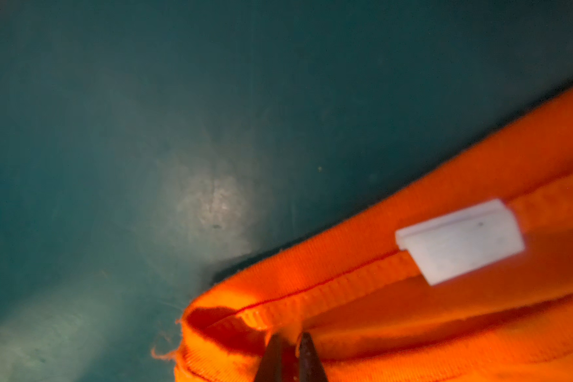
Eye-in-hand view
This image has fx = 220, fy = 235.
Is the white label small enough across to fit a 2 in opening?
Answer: Yes.
